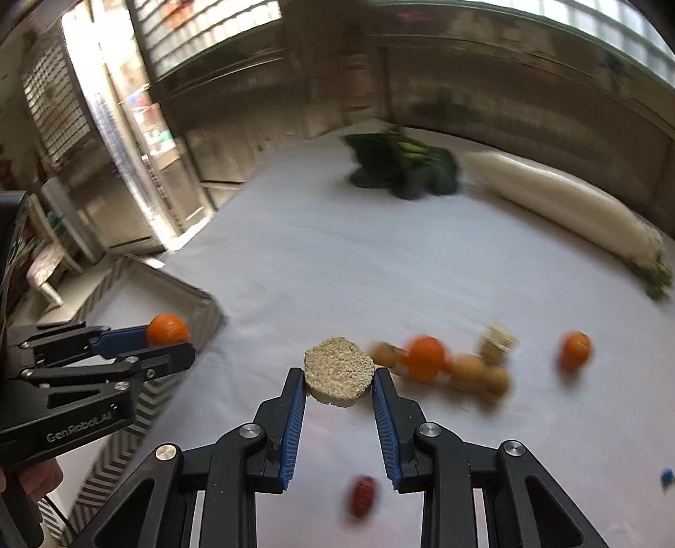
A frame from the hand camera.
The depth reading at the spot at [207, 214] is 1231 mm.
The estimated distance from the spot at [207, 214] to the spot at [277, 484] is 1366 mm.
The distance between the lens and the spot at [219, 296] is 284 mm.
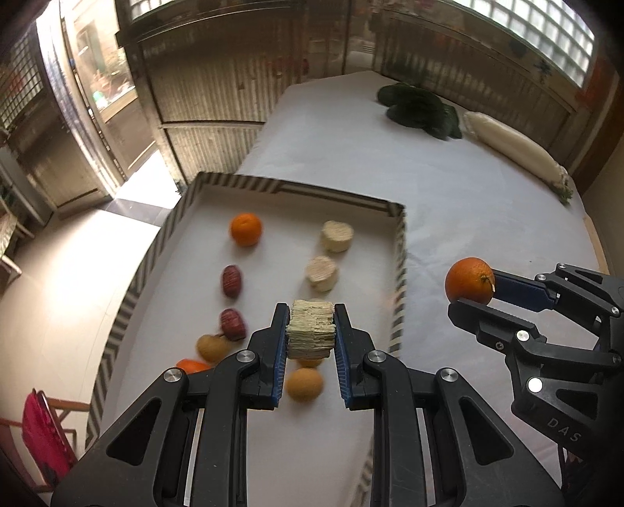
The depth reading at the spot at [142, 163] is 1527 mm.
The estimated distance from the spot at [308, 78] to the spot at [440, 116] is 403 mm.
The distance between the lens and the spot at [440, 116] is 337 mm.
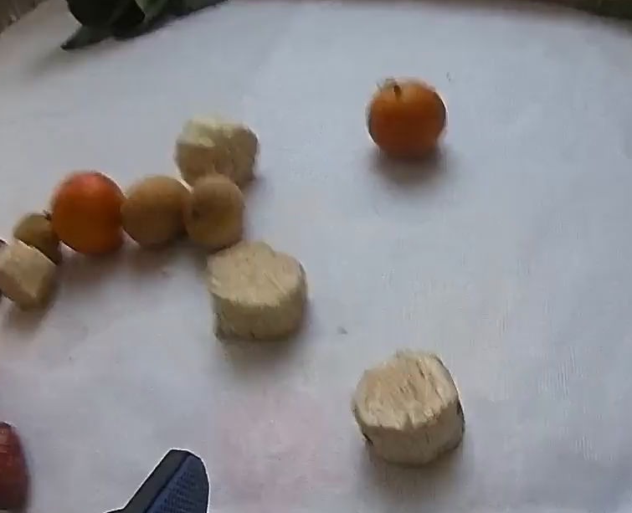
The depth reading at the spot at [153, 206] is 191 mm.
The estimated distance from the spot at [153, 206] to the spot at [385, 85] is 102 mm.
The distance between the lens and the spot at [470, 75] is 250 mm.
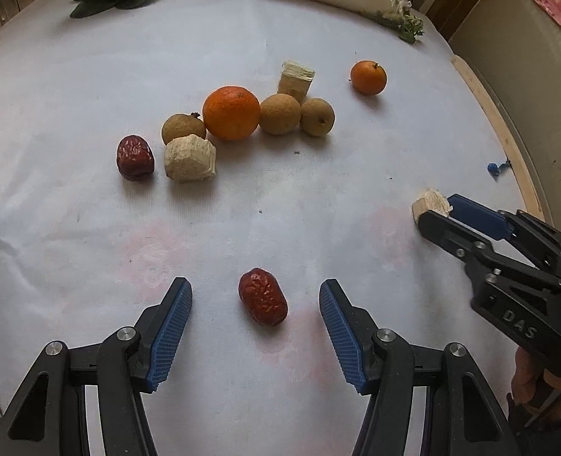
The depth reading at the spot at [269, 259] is 137 mm.
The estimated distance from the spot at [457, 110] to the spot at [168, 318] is 370 mm.
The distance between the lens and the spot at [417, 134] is 207 mm.
